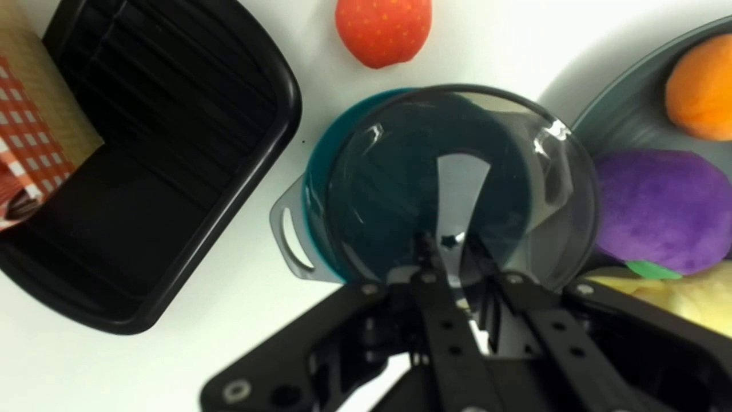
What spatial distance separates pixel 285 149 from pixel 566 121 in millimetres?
187

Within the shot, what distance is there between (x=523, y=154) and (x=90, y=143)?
238mm

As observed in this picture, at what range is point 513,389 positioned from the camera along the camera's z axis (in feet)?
0.283

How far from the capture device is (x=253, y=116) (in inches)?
11.11

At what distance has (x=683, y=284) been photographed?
0.243m

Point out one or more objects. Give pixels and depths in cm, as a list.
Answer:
- grey handle (461, 178): 16.1 cm
- orange ball (703, 89): 22.2 cm
- purple vegetable (664, 209): 21.2 cm
- black tray (172, 114): 28.7 cm
- strawberry (383, 31): 22.2 cm
- lid (389, 172): 16.5 cm

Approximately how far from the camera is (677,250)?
0.216 m

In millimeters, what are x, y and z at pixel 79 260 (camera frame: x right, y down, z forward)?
(-224, 41, 325)

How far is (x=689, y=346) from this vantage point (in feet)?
0.315

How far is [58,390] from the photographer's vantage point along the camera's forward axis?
368 millimetres

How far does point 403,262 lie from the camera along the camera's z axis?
175 millimetres

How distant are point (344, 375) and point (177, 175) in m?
0.237

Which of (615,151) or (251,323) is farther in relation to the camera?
(251,323)

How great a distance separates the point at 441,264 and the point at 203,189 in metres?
0.218

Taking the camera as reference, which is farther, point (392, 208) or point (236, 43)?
point (236, 43)

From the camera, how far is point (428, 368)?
0.086m

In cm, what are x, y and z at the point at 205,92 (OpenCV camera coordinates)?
(-10.9, -7.6, 28.1)

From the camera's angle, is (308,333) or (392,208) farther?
(392,208)
